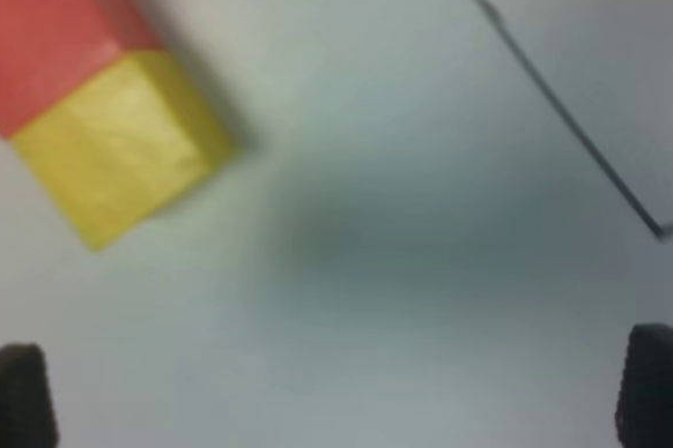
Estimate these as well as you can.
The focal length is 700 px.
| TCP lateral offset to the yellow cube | left: 4.3 cm |
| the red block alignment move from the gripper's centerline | left: 6.2 cm; up: 4.7 cm |
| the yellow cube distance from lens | 17.6 cm |
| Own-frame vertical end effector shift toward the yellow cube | up |
